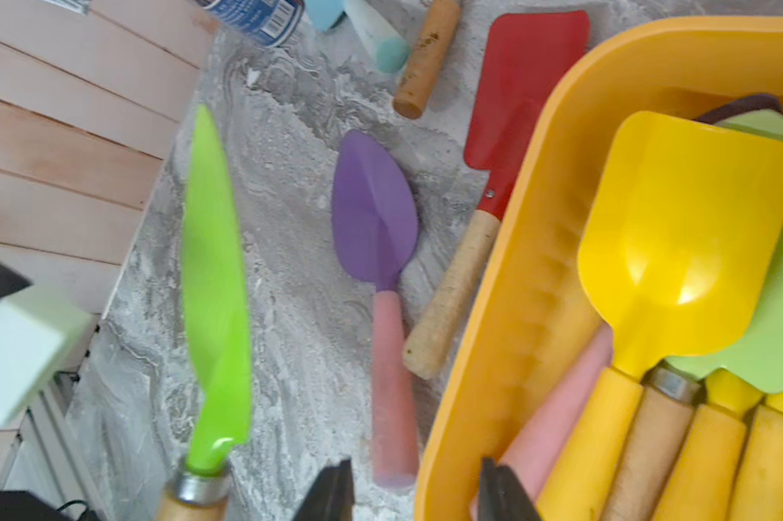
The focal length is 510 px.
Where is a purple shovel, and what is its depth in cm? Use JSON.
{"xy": [375, 215], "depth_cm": 35.3}
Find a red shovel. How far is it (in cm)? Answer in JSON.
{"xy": [537, 43], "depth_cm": 29.7}
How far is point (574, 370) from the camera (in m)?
0.226
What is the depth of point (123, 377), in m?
0.505
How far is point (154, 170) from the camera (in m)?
0.644
